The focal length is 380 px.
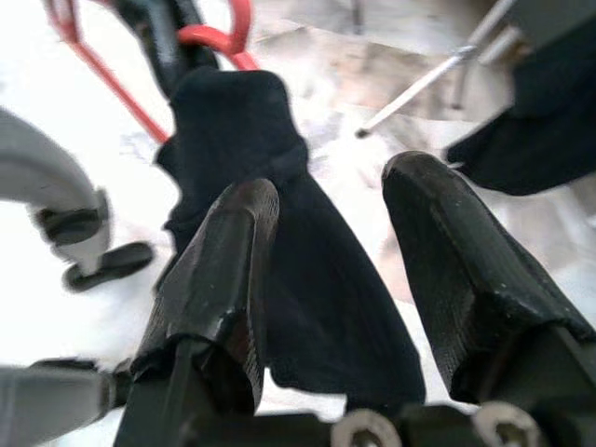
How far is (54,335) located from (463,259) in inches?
34.76

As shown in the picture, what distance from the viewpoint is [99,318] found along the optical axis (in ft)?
2.50

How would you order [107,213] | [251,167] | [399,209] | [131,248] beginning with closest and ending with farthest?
[399,209] → [251,167] → [107,213] → [131,248]

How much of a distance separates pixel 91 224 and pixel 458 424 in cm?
52.5

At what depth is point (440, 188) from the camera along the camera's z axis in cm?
7.2

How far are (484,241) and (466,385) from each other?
0.088 feet

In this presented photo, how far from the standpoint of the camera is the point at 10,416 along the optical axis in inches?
12.86

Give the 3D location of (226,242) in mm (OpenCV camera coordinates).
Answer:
(-13, 4, 65)

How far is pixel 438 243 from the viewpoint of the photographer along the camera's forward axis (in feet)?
0.23

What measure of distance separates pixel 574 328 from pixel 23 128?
0.44m

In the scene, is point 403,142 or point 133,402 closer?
point 133,402

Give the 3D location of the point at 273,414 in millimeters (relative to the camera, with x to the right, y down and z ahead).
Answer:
(-4, 32, 61)

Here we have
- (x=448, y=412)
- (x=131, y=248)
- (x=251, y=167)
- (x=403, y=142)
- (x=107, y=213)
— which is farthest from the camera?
(x=403, y=142)

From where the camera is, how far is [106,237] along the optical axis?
549 mm

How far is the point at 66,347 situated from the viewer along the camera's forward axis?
735 mm

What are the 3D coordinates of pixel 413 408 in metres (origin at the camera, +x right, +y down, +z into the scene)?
(0.019, 0.032, 0.062)

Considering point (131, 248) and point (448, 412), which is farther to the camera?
point (131, 248)

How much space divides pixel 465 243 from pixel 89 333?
2.791 ft

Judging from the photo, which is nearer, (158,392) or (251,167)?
(158,392)

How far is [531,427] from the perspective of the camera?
5.7 cm

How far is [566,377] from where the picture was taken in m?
0.06

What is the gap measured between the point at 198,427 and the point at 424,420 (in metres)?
0.04

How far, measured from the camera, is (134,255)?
0.72 meters
